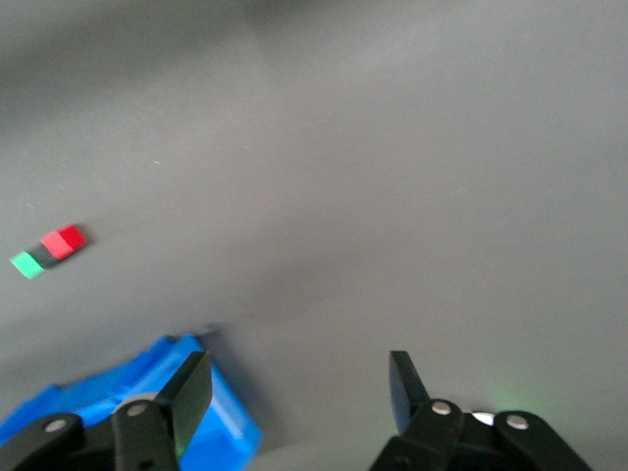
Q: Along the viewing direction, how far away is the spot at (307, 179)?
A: Approximately 56.7 centimeters
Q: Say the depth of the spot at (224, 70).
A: Approximately 52.0 centimeters
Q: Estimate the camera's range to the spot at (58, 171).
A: Approximately 58.1 centimeters
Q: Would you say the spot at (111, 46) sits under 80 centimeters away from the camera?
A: Yes
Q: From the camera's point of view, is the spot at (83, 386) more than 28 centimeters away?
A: Yes
